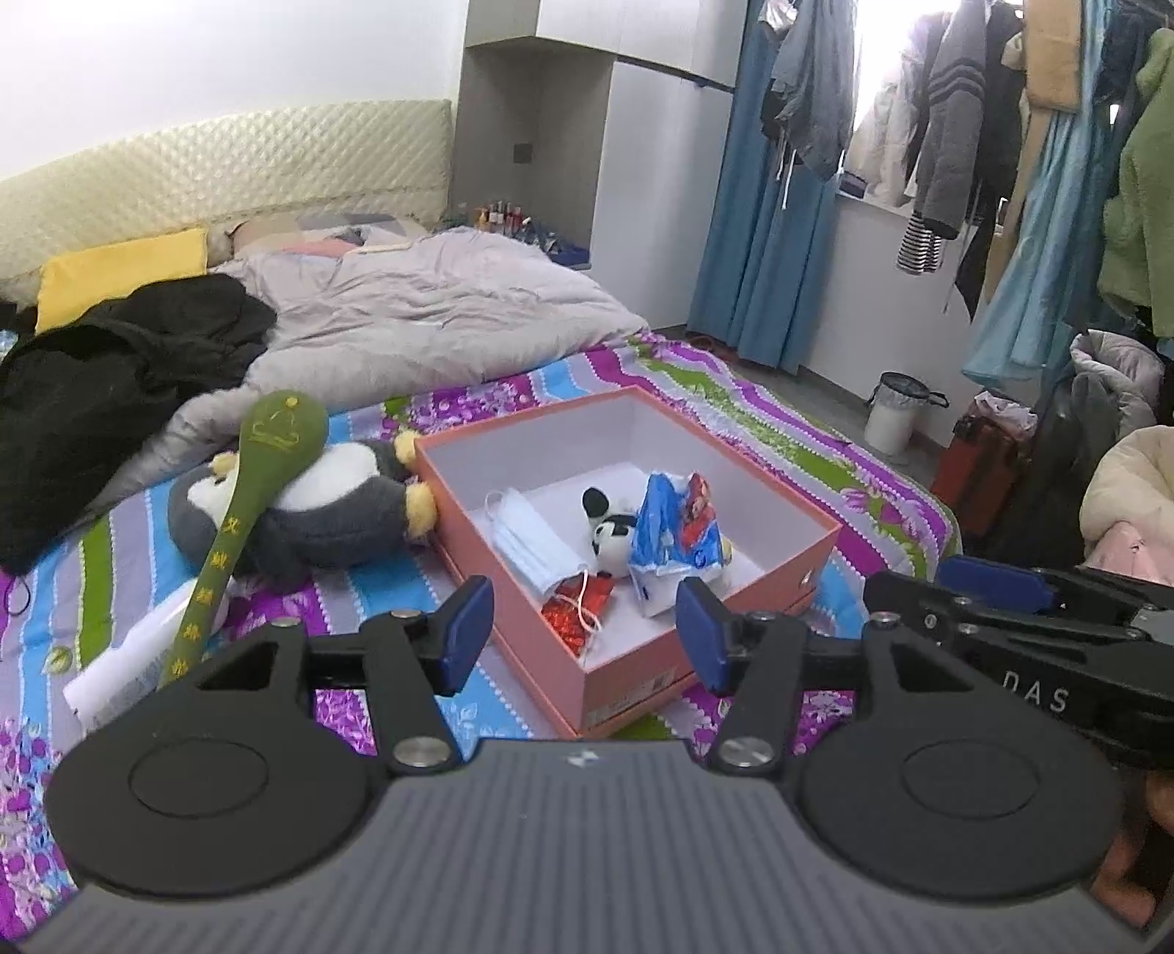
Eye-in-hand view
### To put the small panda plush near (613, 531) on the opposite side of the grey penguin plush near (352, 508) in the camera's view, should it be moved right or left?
left

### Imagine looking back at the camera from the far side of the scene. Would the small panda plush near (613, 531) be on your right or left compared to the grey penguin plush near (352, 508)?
left

